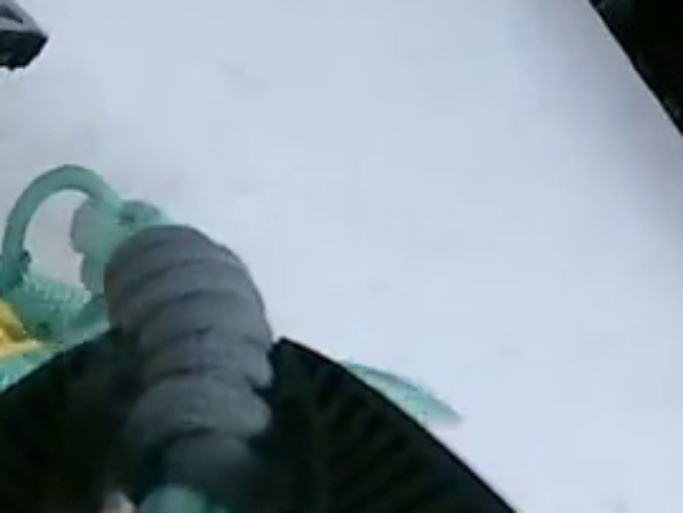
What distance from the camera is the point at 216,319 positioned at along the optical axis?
126 millimetres

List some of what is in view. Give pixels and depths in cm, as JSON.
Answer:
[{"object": "pen", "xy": [178, 309], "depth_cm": 12.7}]

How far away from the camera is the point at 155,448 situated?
0.115m

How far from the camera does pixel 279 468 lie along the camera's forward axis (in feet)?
0.387

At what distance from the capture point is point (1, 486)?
100 millimetres

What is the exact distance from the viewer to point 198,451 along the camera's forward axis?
114 millimetres
